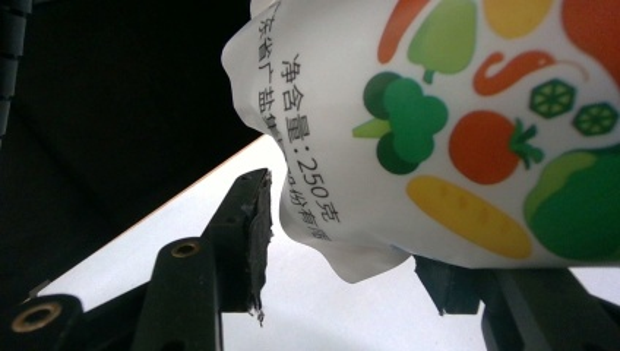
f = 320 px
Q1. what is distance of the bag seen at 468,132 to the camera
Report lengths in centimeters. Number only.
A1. 5.2

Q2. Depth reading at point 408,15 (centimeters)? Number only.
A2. 5.2

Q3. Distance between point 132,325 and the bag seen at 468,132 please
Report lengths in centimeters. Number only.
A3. 7.5

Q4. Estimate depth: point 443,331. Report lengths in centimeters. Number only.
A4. 16.7

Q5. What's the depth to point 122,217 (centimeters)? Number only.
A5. 100.8

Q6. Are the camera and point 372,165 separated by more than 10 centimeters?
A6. no

